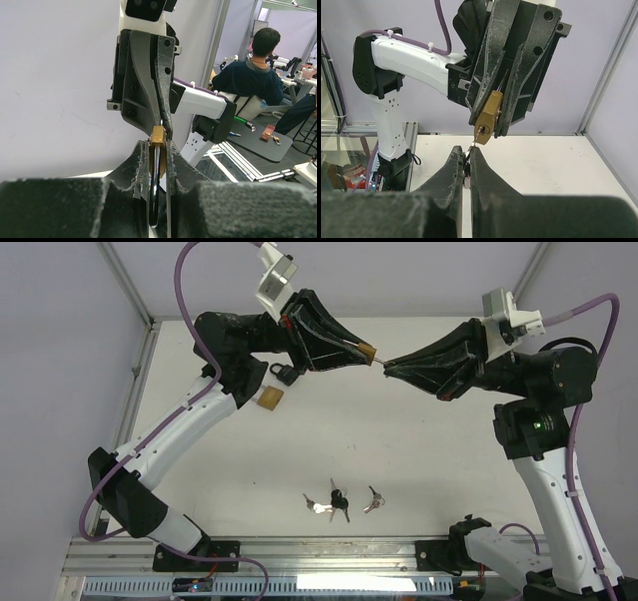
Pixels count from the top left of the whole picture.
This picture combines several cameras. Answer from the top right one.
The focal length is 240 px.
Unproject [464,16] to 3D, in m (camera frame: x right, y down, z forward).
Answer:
(-0.019, -0.130, 0.304)

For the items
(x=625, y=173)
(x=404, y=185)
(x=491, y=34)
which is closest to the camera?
(x=491, y=34)

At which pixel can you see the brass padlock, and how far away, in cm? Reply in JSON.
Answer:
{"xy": [487, 116], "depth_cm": 15.3}

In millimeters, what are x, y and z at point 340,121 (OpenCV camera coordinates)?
(-535, 8, 888)

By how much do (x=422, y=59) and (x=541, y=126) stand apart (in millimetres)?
791

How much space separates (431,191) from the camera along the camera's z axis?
7.8cm

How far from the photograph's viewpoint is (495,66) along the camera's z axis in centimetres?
18.5

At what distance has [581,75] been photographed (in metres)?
0.935

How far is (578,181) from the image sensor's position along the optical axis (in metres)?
0.807

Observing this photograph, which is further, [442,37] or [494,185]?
[442,37]

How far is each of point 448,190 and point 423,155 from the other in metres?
0.781

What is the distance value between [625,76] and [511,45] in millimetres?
800

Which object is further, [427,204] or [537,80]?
[537,80]

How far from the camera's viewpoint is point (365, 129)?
2.975 ft

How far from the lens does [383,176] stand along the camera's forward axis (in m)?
0.640

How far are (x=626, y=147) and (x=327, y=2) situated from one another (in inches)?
41.94

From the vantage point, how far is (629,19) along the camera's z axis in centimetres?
80.8

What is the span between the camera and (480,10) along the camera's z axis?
289mm
